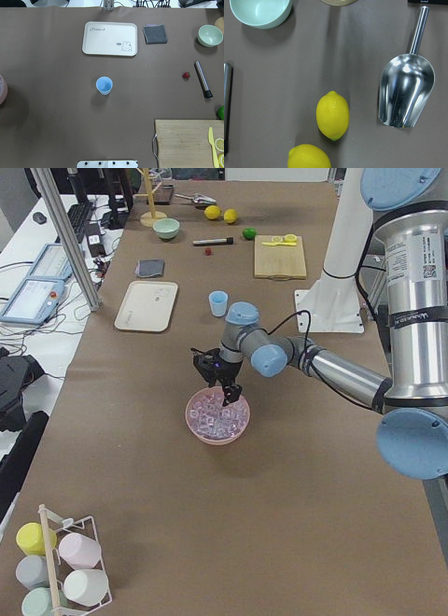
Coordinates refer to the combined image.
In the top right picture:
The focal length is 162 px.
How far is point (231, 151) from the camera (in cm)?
35.9
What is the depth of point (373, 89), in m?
0.35
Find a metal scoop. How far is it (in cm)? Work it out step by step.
Location: (405, 92)
Edges: (392, 59), (434, 78)
Size in the image = sqrt((434 - 392)^2 + (78 - 59)^2) = 46 px
Physical size: about 8.7 cm
Distance from the camera = focal length * physical size / size in the image = 162 * 8.7 / 46 = 30.6 cm
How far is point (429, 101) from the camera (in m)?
0.34
